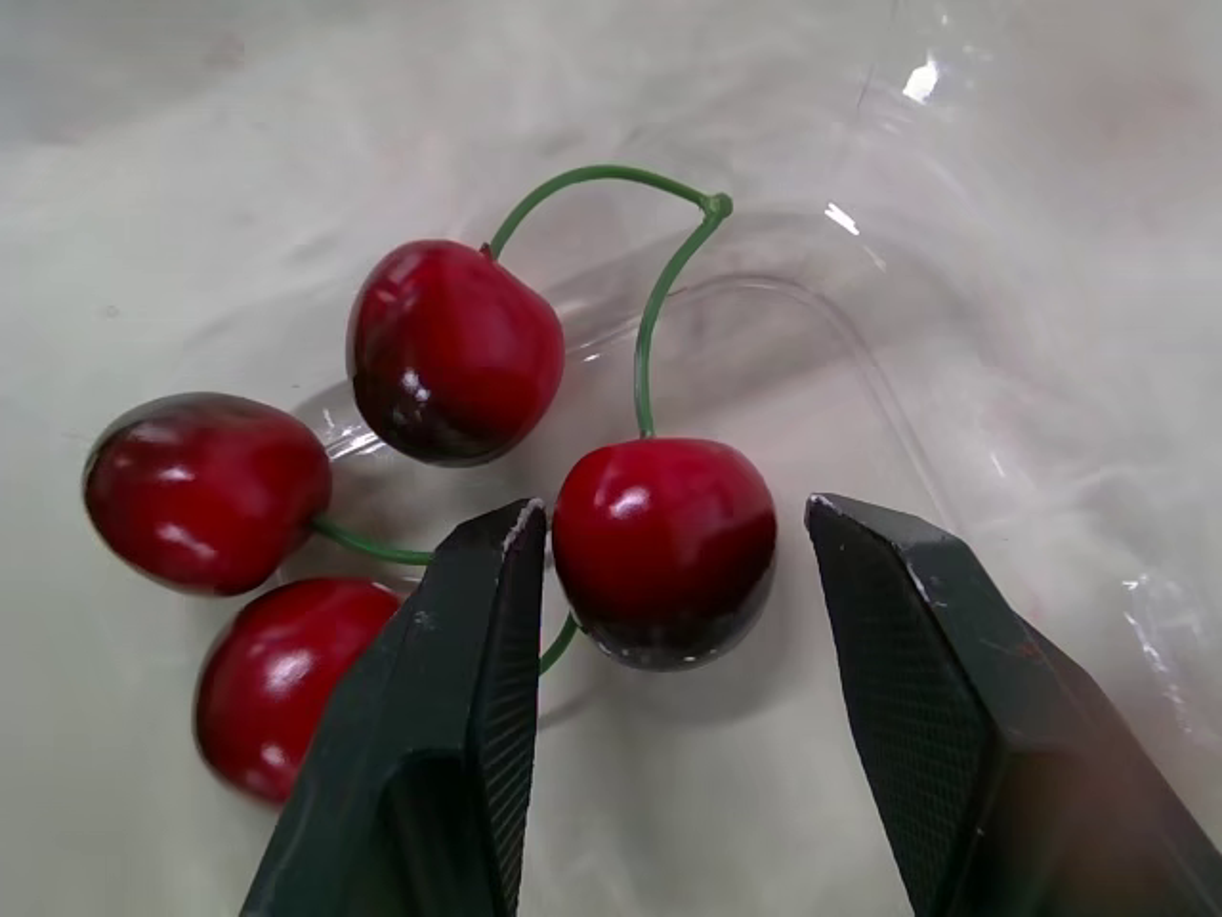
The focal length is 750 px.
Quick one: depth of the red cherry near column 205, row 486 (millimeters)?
96
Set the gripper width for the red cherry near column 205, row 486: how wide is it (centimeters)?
2.8
